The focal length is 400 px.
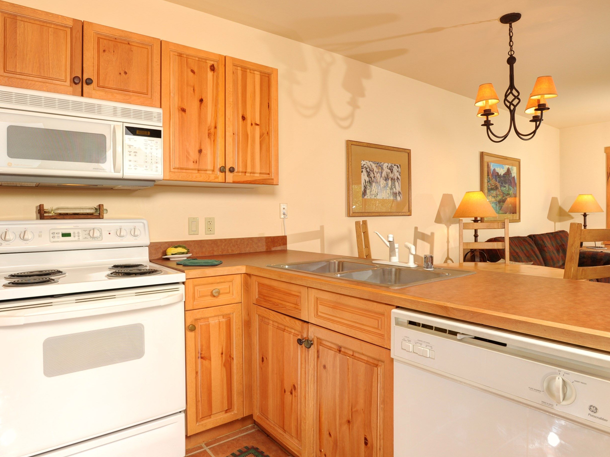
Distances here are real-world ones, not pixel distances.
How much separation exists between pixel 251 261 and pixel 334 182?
1322 mm

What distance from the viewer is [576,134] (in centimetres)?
615

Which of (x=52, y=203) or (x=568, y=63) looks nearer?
(x=52, y=203)

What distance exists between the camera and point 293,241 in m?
3.10

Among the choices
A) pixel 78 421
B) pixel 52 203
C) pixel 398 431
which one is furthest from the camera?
pixel 52 203

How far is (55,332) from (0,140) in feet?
2.88

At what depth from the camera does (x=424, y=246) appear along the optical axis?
13.7 ft

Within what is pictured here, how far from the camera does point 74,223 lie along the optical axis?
202cm

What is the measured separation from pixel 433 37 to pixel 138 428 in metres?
3.17

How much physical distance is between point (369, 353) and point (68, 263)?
1.57m

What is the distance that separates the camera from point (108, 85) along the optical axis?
6.45 feet

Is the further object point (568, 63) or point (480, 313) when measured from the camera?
point (568, 63)

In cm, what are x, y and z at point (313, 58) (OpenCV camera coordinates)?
(7, -138, 317)

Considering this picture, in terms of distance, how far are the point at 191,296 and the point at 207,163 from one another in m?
0.79

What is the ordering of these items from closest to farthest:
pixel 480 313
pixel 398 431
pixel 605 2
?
pixel 480 313, pixel 398 431, pixel 605 2

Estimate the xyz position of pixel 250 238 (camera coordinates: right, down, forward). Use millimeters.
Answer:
(-394, 71, 2831)

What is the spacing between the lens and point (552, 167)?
6.22 m

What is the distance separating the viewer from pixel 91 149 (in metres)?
1.92

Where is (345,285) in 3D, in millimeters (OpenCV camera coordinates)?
(152, 214, 1501)

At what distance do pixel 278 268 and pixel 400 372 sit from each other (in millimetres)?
832

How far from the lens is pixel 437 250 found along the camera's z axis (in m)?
4.34

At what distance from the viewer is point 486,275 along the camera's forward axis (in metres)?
1.75
